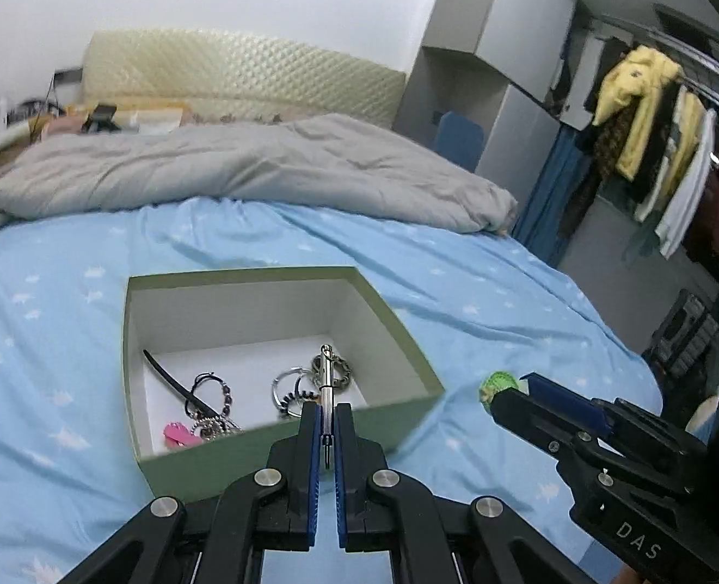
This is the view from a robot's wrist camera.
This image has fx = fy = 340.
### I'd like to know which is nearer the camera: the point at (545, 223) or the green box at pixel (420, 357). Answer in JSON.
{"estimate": "green box at pixel (420, 357)"}

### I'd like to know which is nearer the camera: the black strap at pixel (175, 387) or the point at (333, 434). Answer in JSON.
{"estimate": "point at (333, 434)"}

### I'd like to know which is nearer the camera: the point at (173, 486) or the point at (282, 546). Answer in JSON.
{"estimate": "point at (282, 546)"}

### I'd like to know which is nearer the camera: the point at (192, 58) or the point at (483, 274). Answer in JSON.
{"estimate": "point at (483, 274)"}

